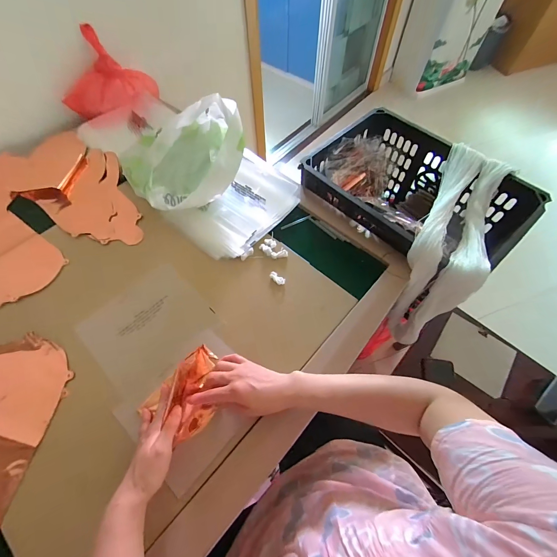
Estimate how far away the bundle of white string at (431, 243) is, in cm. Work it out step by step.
Endpoints: (478, 151), (399, 349)
Physical size ≈ 49.3 cm
Size in pixels = √((478 − 399)² + (349 − 151)²) = 213 px
Focal length ≈ 290 px
Distance from the camera = focal length × physical size / size in pixels = 290 × 49.3 / 213 = 67.1 cm
